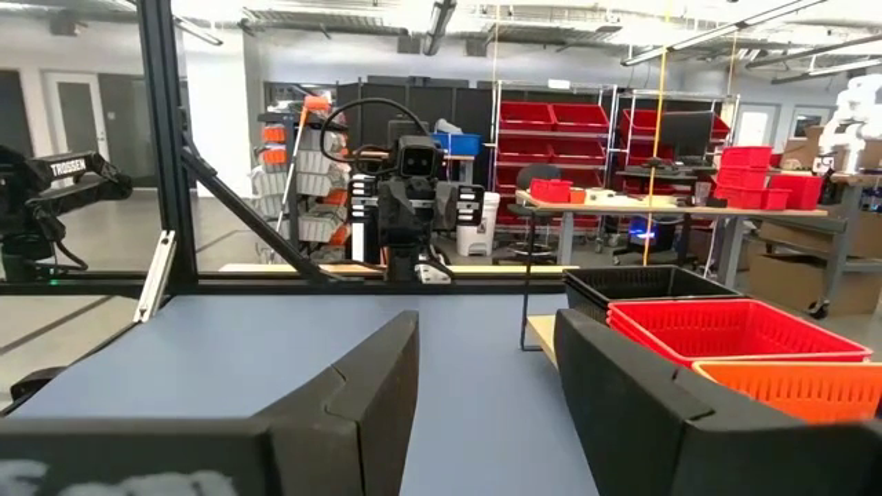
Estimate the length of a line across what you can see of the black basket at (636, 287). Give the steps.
Physical size ≈ 16.7 cm
Edges: (568, 297), (727, 288)
Size in the image = √((727 − 568)² + (297 − 288)²) = 159 px
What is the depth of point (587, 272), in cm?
52.2
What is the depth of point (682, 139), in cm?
397.5
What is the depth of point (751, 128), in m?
4.654
